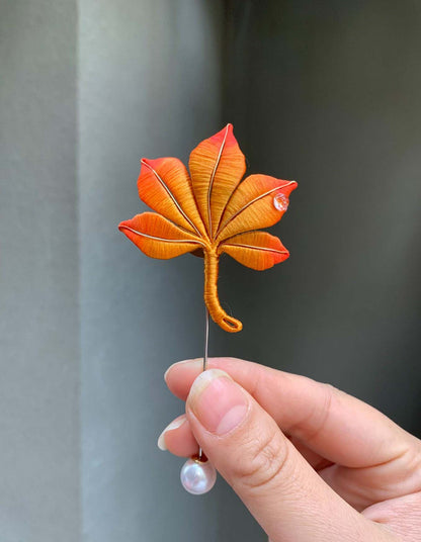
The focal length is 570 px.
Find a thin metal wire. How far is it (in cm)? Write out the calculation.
Position in the image: (204, 354)
Endpoints: (198, 459), (206, 307)
Apparent size = √((206 - 198)² + (459 - 307)²) = 152 px
Physical size ≈ 4.0 cm
Distance = focal length · physical size / apparent size = 570 · 4.0 / 152 = 15.0 cm
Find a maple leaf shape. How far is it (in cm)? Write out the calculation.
Position in the image: (209, 213)
Endpoints: (141, 161), (278, 262)
Apparent size = √((278 - 141)² + (262 - 161)²) = 170 px
Physical size ≈ 4.3 cm
Distance = focal length · physical size / apparent size = 570 · 4.3 / 170 = 14.4 cm
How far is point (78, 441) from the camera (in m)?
0.207
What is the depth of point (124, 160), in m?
0.210
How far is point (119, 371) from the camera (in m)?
0.219
